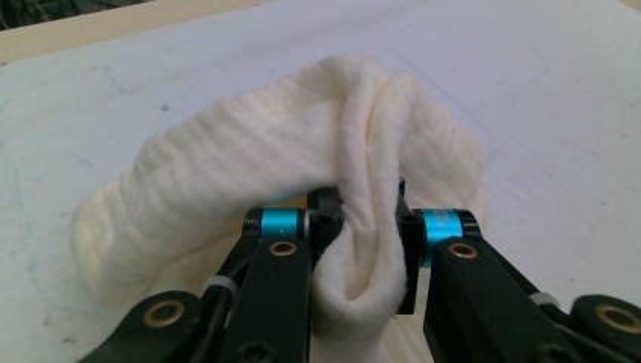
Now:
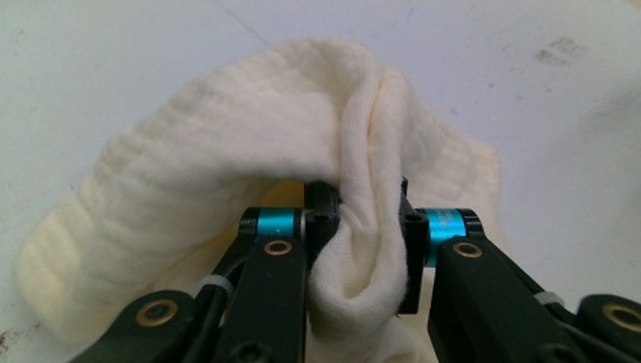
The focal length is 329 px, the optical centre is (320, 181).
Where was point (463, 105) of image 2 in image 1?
[603, 151]
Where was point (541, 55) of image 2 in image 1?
out of view
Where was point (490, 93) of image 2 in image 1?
[625, 143]
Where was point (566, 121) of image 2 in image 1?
out of view
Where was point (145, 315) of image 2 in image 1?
on the gripper
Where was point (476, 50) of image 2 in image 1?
[608, 106]
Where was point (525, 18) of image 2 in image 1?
out of view
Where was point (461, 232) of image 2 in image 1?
on the gripper
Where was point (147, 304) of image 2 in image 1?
on the gripper
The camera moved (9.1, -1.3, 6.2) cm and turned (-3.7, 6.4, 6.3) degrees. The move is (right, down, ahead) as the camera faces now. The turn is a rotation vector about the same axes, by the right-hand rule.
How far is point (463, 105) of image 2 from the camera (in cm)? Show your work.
Match in image 1: (603, 151)
Lens distortion: small
Without the rotation = (603, 151) rotated by (3.7, -6.4, -6.3) degrees = (541, 106)
Parallax in x = 541 - 463 = 78 px
Pixels from centre = 541 - 320 = 221 px
Depth = (focal length × move right - pixels from centre × move ahead) / parallax = (329 × 9.1 - 221 × 6.2) / 78 = (2993.9 - 1370.2) / 78 = 1623.7 / 78 = 20.8 cm
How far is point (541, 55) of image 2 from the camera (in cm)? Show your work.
Match in image 1: out of view, so can't triangulate
Depth ≈ 24.2 cm
